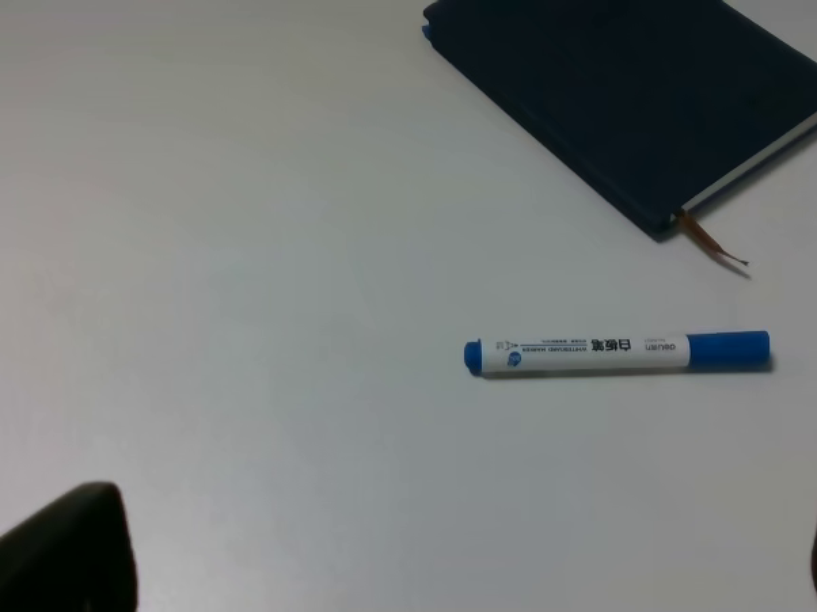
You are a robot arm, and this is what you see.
If you stood in front of the camera looking at it, would the notebook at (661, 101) be on your left?
yes

If x were measured rightward from the left edge, which of the notebook and the image centre would have the higher x, the centre or the object?
the object

